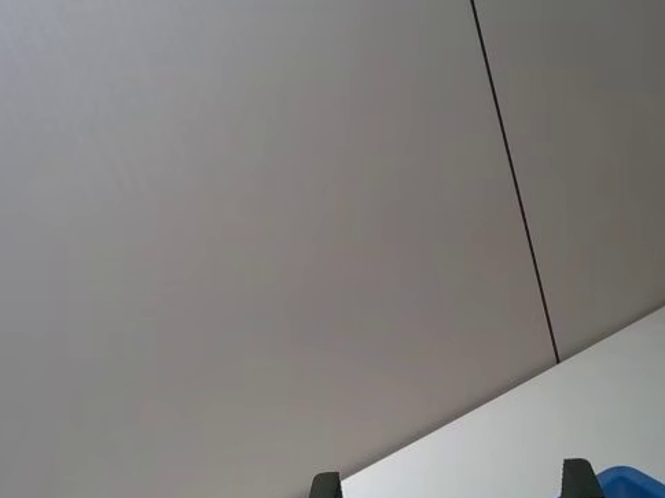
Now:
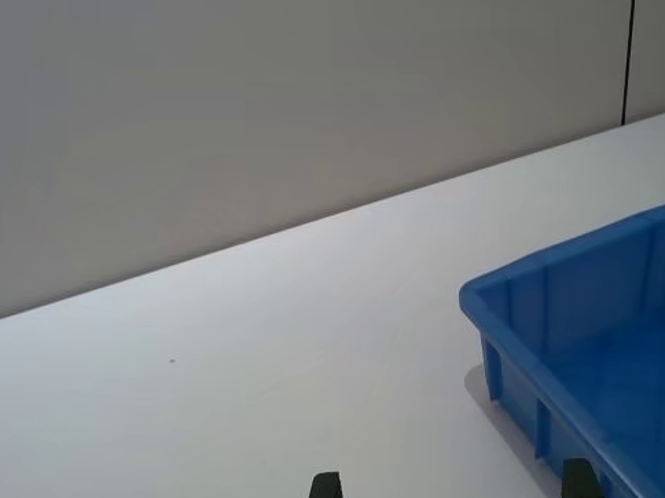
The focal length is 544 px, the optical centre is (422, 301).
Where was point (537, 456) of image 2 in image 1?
out of view
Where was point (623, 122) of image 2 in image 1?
[557, 359]
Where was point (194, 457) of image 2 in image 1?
out of view
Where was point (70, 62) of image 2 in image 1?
[38, 431]
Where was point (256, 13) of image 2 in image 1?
[204, 354]
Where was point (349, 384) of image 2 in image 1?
out of view
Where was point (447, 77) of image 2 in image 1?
[384, 363]
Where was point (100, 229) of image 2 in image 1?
out of view
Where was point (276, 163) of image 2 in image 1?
[235, 473]
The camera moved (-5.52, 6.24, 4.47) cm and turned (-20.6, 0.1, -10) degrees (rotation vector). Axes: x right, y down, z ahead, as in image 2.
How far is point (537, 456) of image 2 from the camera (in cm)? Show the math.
In image 1: out of view, so can't triangulate
Estimated depth: about 26.9 cm
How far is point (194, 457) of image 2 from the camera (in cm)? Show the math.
In image 1: out of view, so can't triangulate
Estimated depth: about 30.1 cm
